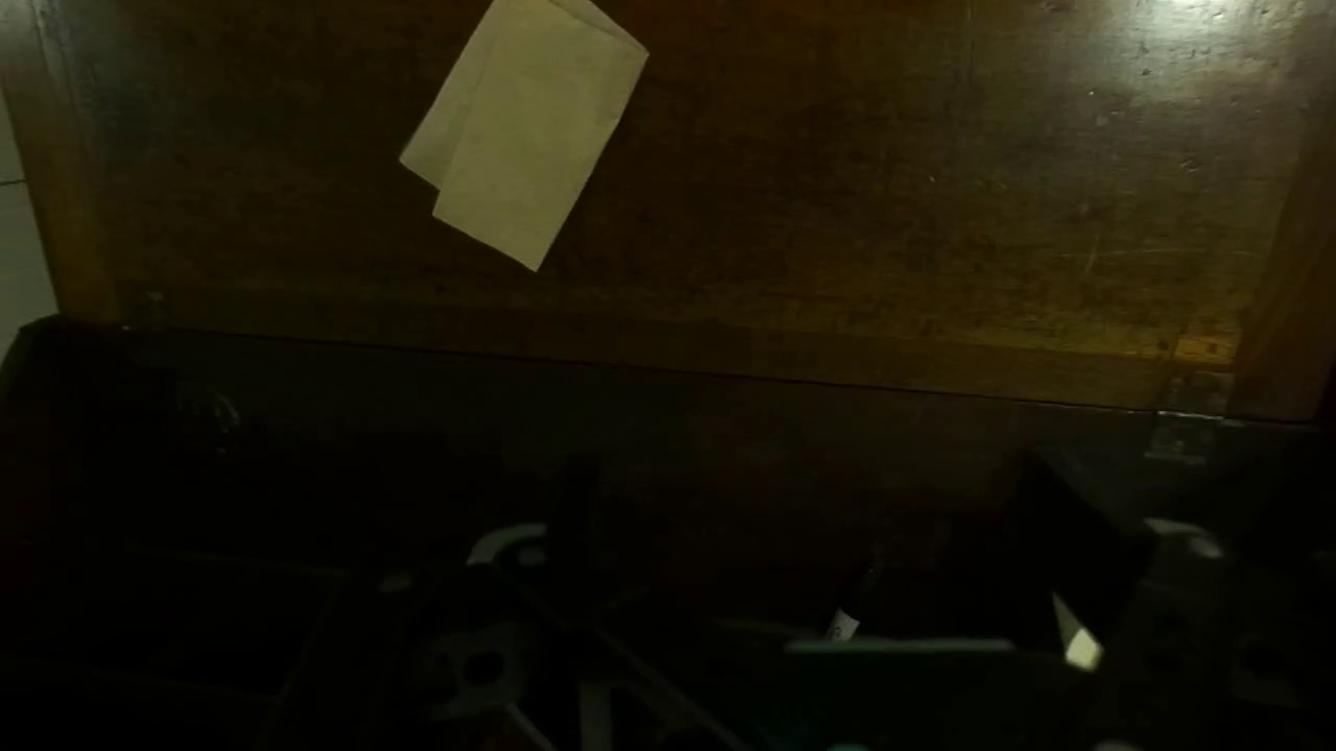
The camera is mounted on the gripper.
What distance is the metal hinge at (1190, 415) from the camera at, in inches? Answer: About 20.6 inches.
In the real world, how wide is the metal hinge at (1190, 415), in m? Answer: About 0.042 metres.
